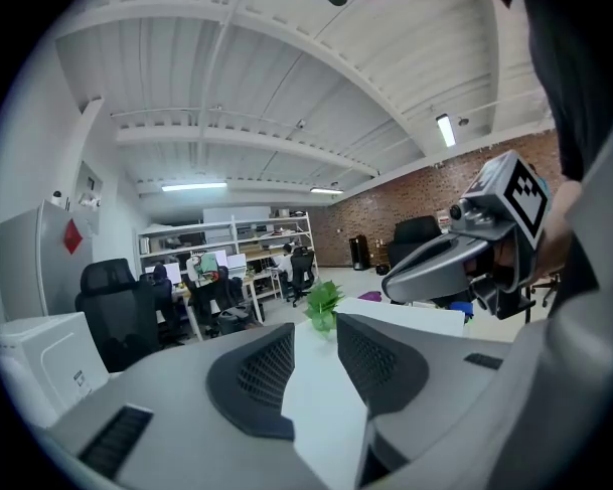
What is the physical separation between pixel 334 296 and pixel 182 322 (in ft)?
10.449

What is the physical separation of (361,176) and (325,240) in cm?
283.6

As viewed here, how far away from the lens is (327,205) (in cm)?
569.8

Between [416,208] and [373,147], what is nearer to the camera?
[373,147]

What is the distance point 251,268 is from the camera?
353.2cm

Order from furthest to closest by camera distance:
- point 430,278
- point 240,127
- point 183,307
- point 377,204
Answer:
1. point 377,204
2. point 183,307
3. point 240,127
4. point 430,278

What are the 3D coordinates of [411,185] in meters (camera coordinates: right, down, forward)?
(2.803, -1.600, 3.385)

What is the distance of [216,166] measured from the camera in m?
2.548

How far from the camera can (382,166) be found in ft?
12.237

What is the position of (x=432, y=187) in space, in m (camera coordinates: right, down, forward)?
(3.144, -1.440, 2.955)

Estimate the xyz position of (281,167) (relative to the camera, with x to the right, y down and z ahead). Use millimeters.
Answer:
(-583, -1760, 3192)

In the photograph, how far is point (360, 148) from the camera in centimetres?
279.6

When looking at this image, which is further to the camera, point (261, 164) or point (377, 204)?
point (377, 204)

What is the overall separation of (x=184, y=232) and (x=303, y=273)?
2.690 meters

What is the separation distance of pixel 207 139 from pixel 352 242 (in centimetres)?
439.4

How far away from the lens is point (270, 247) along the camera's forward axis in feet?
11.520

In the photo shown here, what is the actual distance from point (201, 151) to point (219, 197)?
1646 mm

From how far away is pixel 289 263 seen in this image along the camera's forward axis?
282.8cm

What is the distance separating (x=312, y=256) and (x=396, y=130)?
2.943 metres

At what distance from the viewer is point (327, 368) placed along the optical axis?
362mm

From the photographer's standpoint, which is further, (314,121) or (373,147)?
(373,147)

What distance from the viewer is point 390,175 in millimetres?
3764

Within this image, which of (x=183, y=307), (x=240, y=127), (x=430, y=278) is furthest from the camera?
(x=183, y=307)
